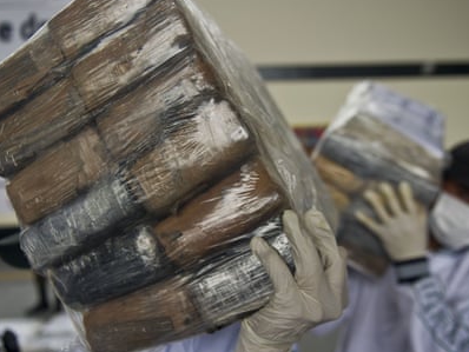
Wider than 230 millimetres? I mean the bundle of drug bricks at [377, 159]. Yes
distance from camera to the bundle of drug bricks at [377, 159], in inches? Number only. 37.9
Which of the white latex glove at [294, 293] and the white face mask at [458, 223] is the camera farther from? white face mask
